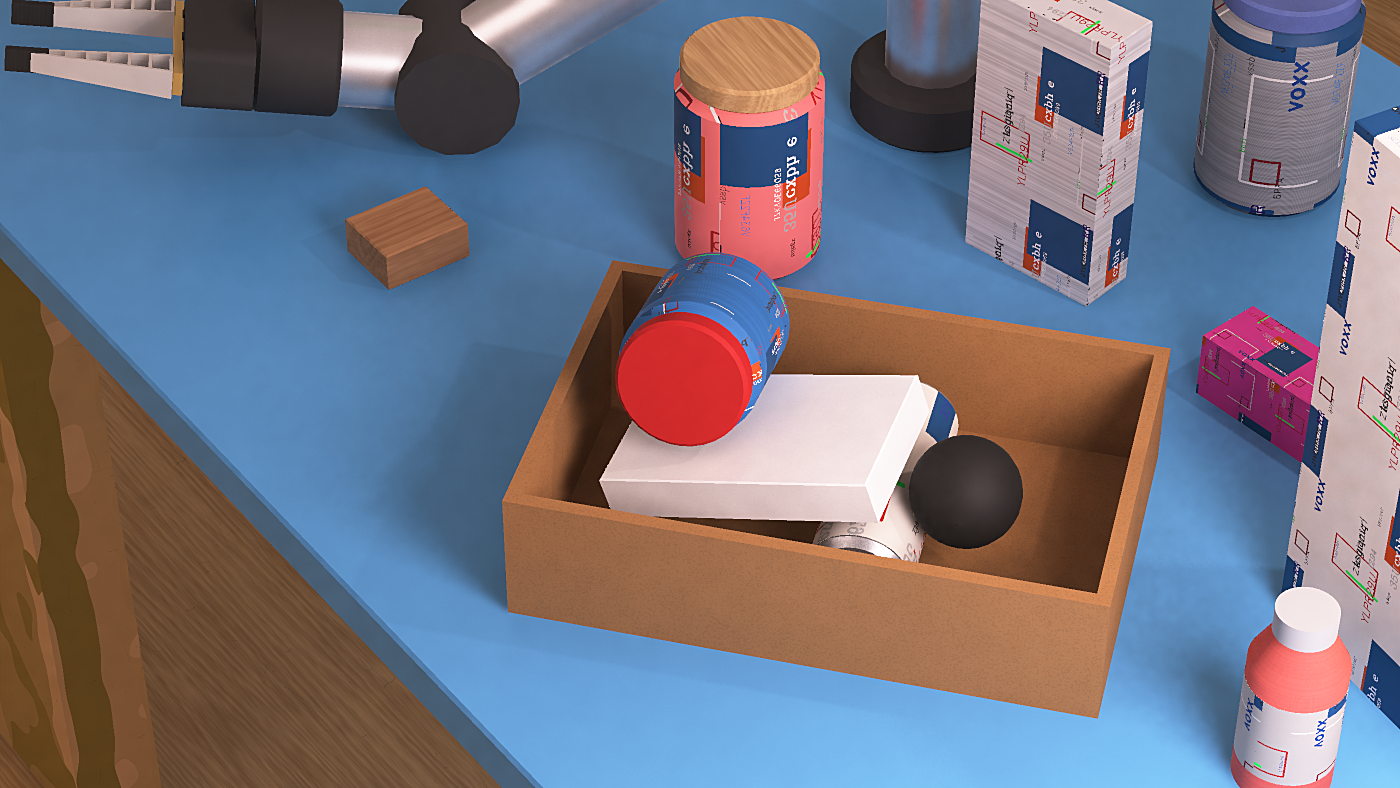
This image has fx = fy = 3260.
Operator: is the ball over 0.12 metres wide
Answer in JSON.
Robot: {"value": false}
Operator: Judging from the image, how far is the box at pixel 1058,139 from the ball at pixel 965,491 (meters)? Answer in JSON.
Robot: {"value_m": 0.27}
